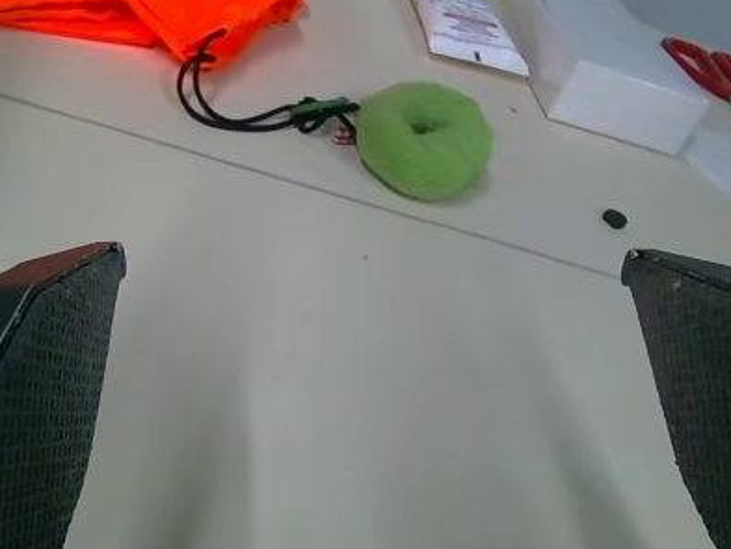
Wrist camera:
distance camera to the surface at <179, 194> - 8.9 in
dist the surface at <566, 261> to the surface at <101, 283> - 8.2 in
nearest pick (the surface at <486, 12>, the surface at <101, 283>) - the surface at <101, 283>
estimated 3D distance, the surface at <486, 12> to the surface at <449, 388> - 11.1 in
